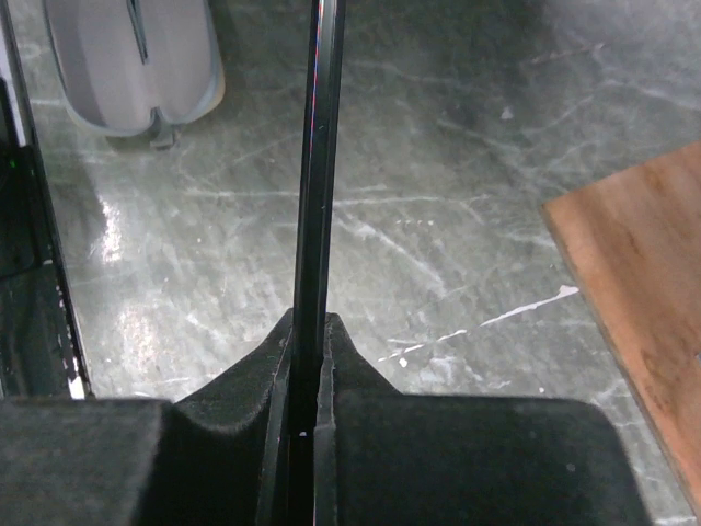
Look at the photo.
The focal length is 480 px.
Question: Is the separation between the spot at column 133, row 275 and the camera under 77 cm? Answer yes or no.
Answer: Yes.

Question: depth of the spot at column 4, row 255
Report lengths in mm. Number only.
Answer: 393

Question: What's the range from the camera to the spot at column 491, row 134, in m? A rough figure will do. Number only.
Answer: 0.46

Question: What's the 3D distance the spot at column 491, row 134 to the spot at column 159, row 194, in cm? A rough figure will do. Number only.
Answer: 32

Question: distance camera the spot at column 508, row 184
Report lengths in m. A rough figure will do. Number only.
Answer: 0.45

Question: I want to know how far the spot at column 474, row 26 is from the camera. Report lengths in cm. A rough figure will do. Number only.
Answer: 48

